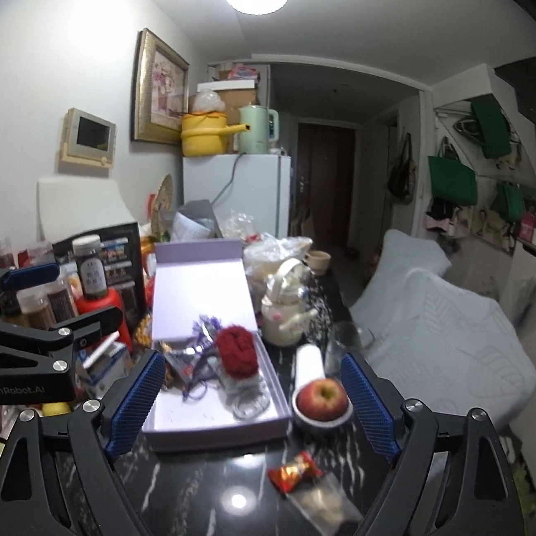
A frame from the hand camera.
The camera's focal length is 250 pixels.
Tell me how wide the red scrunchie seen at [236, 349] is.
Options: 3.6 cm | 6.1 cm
6.1 cm
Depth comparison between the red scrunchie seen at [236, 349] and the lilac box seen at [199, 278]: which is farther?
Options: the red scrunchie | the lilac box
the lilac box
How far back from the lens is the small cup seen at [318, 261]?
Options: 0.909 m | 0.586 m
0.909 m
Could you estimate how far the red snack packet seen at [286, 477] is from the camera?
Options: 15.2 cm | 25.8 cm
25.8 cm
